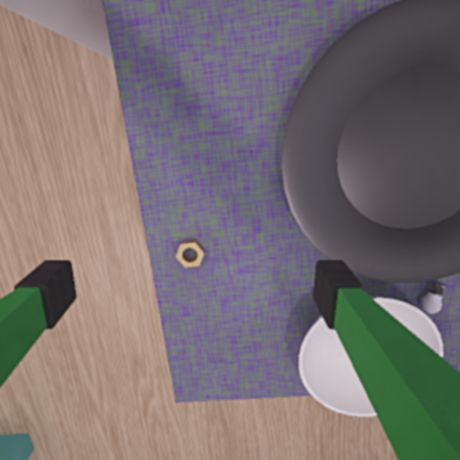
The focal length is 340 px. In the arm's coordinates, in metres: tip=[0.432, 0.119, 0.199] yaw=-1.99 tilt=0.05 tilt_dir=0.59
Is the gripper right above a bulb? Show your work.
Bulb: at (432, 298)
Spot straight below the gripper: (222, 177)
Error right in the picture ≈ 0.219 m
Error up in the picture ≈ -0.120 m
Picture right, in the arm's axes = (cos(yaw), sin(yaw)) = (cos(-1.99), sin(-1.99)) = (-0.407, -0.913)
Picture up, in the arm's axes = (-sin(yaw), cos(yaw)) = (0.913, -0.407)
Move = error right × picture right + error up × picture up = 0.219 × (-0.407, -0.913) + (-0.120) × (0.913, -0.407) = (-0.199, -0.151) m
New position = tip + move = (0.432, 0.119) + (-0.199, -0.151) = (0.233, -0.032) m
Distance to move = √((-0.199)² + (-0.151)²) = 0.250 m
Lined up (within 0.02 m)? 0.250 ≥ 0.02, so no
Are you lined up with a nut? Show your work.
Nut: at (185, 257)
Spot straight below the gripper: (222, 177)
Error right in the picture ≈ -0.040 m
Error up in the picture ≈ -0.085 m
Picture right, in the arm's axes = (cos(yaw), sin(yaw)) = (cos(-1.99), sin(-1.99)) = (-0.407, -0.913)
Picture up, in the arm's axes = (-sin(yaw), cos(yaw)) = (0.913, -0.407)
Move = error right × picture right + error up × picture up = -0.040 × (-0.407, -0.913) + (-0.085) × (0.913, -0.407) = (-0.061, 0.071) m
New position = tip + move = (0.432, 0.119) + (-0.061, 0.071) = (0.371, 0.190) m
Distance to move = √((-0.061)² + 0.071²) = 0.094 m
Lined up (within 0.02 m)? 0.094 ≥ 0.02, so no
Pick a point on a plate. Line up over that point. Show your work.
Plate: at (430, 136)
Spot straight below the gripper: (222, 177)
Error right in the picture ≈ 0.192 m
Error up in the picture ≈ 0.040 m
Picture right, in the arm's axes = (cos(yaw), sin(yaw)) = (cos(-1.99), sin(-1.99)) = (-0.407, -0.913)
Picture up, in the arm's axes = (-sin(yaw), cos(yaw)) = (0.913, -0.407)
Move = error right × picture right + error up × picture up = 0.192 × (-0.407, -0.913) + 0.040 × (0.913, -0.407) = (-0.042, -0.192) m
New position = tip + move = (0.432, 0.119) + (-0.042, -0.192) = (0.390, -0.073) m
Distance to move = √((-0.042)² + (-0.192)²) = 0.197 m
Lined up before moving (within 0.02 m)? 0.197 ≥ 0.02, so no
